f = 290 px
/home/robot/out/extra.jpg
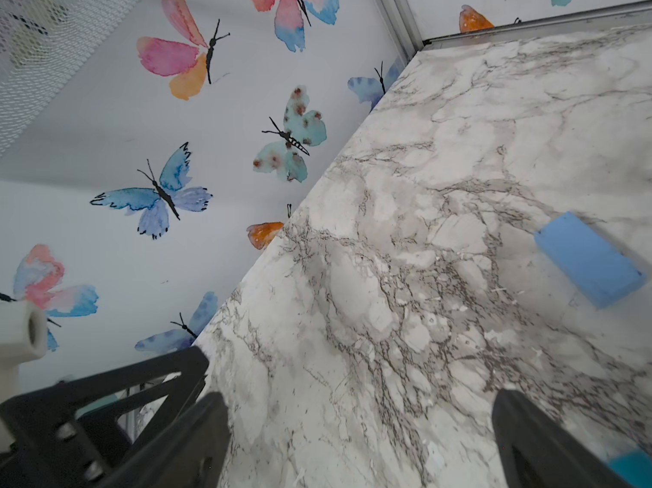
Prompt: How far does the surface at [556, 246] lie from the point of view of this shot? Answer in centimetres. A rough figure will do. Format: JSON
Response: {"answer_cm": 19}

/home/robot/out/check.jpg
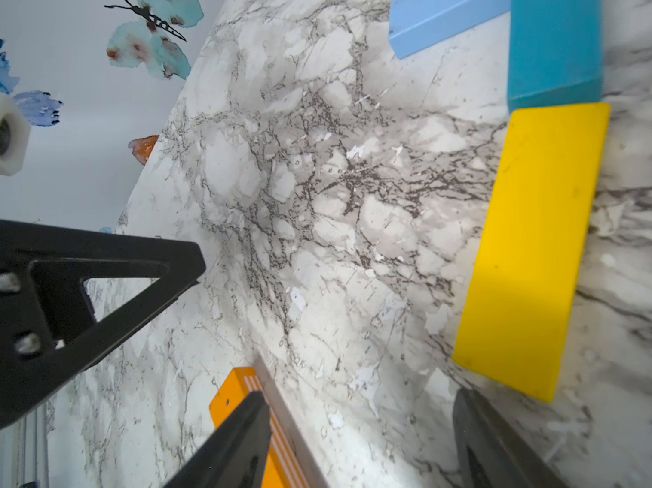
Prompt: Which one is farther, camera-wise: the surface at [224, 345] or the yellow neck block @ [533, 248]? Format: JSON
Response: {"answer": "surface at [224, 345]"}

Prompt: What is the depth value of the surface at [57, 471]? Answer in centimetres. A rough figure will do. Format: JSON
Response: {"answer_cm": 31}

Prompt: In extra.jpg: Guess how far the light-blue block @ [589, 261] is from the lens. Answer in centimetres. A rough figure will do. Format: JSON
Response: {"answer_cm": 17}

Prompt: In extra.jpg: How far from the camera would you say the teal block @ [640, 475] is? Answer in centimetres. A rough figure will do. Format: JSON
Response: {"answer_cm": 12}

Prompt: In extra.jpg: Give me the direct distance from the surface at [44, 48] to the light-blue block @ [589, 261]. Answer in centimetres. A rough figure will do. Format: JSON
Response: {"answer_cm": 54}

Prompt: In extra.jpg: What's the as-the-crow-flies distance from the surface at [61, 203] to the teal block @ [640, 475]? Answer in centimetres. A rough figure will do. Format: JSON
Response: {"answer_cm": 58}

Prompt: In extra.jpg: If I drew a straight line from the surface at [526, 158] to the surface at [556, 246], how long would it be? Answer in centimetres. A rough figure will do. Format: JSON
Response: {"answer_cm": 10}

